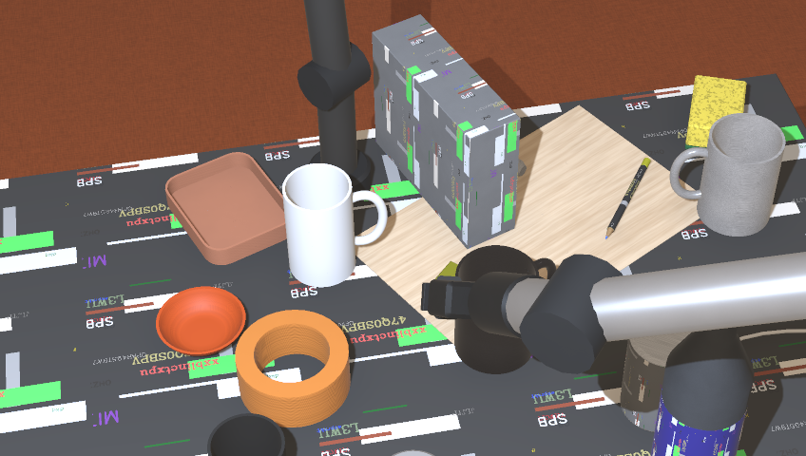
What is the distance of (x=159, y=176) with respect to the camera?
1.816 meters

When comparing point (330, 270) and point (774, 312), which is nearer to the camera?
point (774, 312)

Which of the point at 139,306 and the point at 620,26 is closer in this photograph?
the point at 139,306

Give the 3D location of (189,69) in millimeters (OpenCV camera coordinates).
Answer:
(-389, -289, 2875)

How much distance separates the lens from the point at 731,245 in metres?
1.727

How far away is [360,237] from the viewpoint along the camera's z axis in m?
1.699

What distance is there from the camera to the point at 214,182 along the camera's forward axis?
180.3 cm

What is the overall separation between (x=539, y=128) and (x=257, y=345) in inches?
18.88

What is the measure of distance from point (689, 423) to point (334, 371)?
1.201ft

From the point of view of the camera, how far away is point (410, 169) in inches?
70.34

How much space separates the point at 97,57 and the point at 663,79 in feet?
3.400

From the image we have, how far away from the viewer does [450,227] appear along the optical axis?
68.66 inches

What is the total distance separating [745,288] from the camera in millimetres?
1062

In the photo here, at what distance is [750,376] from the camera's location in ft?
4.440

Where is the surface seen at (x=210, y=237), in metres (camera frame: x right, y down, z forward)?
(-0.213, 0.011, 1.742)

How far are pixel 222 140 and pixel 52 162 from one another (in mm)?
293

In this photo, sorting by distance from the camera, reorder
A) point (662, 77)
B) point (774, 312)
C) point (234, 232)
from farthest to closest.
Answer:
point (662, 77) → point (234, 232) → point (774, 312)
